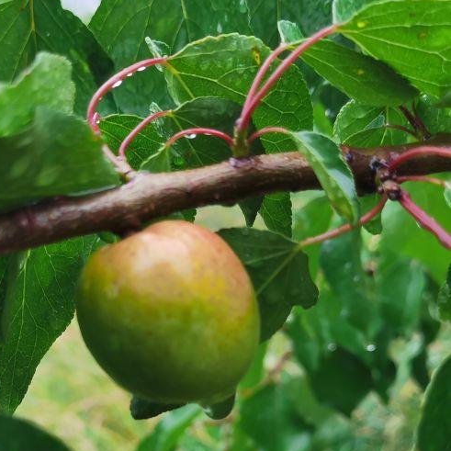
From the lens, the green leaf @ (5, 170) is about 0.260 meters away.
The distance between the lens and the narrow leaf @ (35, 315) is 0.339 meters.
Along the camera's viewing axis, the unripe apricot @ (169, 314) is 0.259 meters out.
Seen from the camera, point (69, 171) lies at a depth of 0.267 meters.
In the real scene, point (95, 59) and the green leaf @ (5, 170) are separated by 0.130 meters, point to point.
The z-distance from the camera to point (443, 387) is 0.344 meters.
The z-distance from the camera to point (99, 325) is 0.264 meters.
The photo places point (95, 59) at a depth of 0.380 meters.
